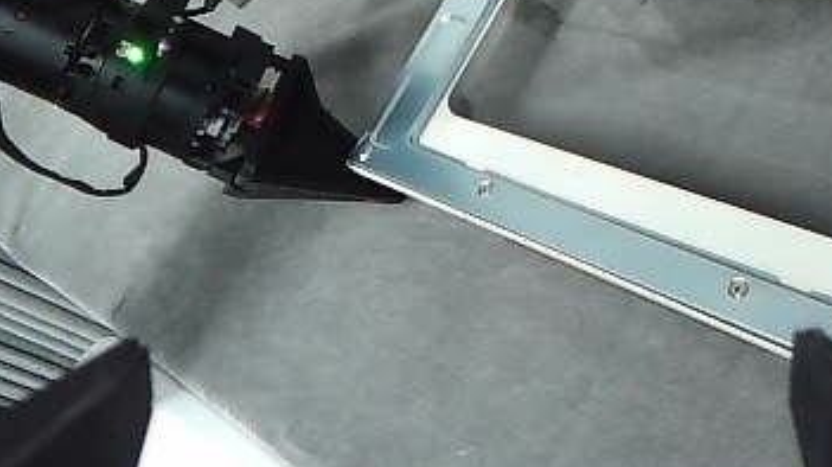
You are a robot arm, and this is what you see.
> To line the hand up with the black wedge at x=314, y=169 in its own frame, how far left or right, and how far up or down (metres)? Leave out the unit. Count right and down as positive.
[-0.072, 0.132]
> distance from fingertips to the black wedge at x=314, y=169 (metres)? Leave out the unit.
0.380
